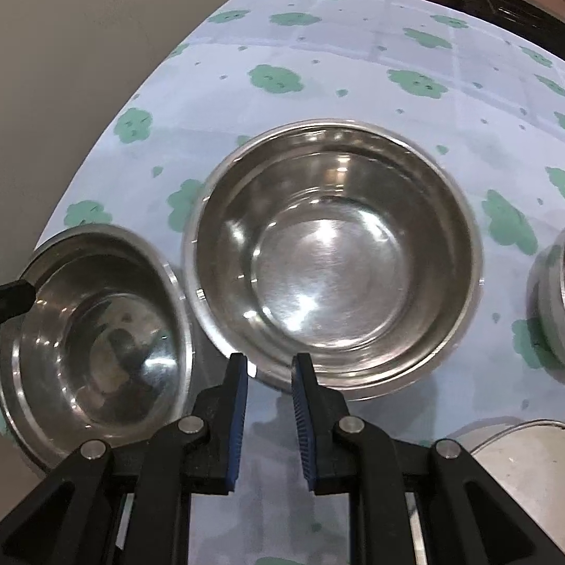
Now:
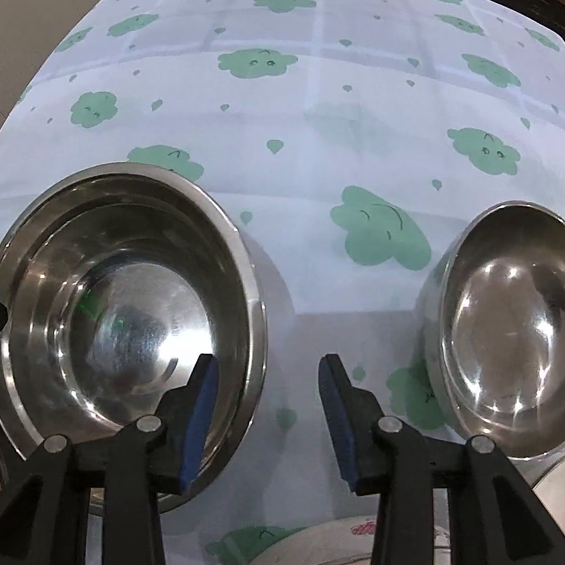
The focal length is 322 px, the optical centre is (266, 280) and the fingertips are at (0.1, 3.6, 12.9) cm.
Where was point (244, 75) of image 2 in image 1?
[411, 91]
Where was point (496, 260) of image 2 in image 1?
out of view
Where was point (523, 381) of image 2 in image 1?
out of view
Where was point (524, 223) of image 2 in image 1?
out of view
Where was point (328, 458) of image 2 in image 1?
[480, 377]
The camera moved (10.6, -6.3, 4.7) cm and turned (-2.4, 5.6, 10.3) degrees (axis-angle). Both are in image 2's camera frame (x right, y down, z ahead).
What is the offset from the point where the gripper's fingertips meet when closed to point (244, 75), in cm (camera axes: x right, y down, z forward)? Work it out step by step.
Match in image 1: (411, 91)
Lens distortion: too large to triangulate
Depth by eye ≈ 22.9 cm
Right of the camera ≈ -1.8 cm
Down from the camera ≈ -17.1 cm
From the fingertips = (right, down, depth) - fingertips = (-1.8, -17.1, 22.9) - (0.1, 3.6, 12.9) = (-1.9, -20.7, 10.0) cm
Is that point where the fingertips would close? no
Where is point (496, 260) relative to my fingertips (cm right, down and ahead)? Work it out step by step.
Match in image 1: out of view, so can't triangulate
Depth by eye ≈ 14.0 cm
Right of the camera ≈ 12.4 cm
Down from the camera ≈ -1.0 cm
From the fingertips = (right, down, depth) - fingertips = (12.4, -1.0, 14.0) - (0.1, 3.6, 12.9) = (12.3, -4.6, 1.1) cm
Is that point where the fingertips would close? no
